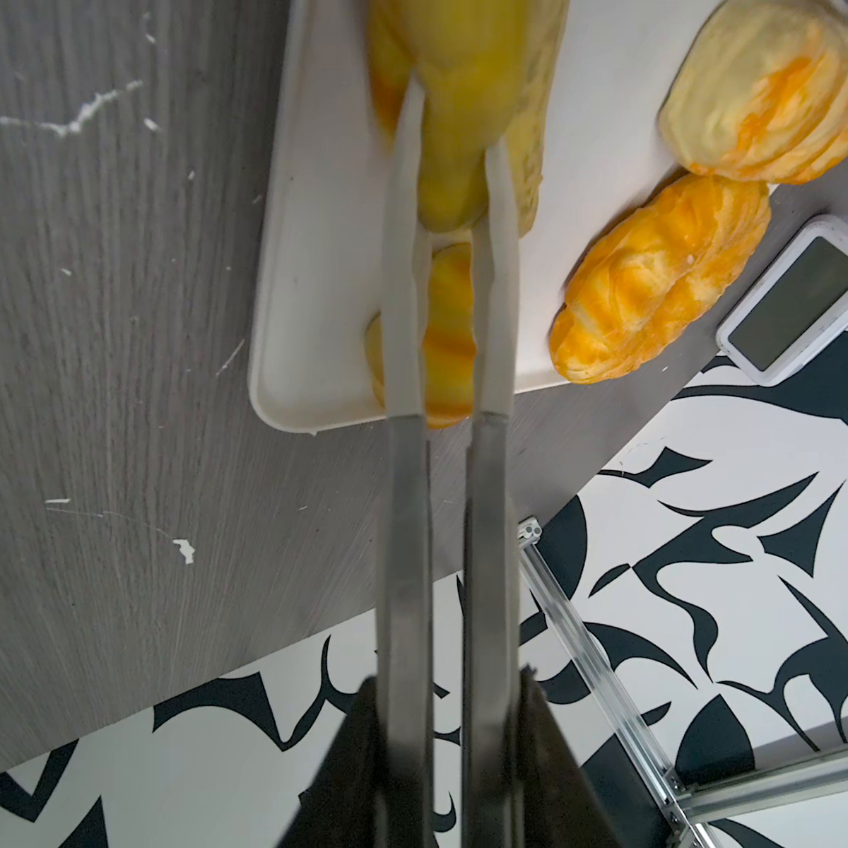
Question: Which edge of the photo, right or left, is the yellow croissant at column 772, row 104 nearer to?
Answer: Right.

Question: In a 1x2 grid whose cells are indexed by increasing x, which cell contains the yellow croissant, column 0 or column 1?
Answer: Column 1.

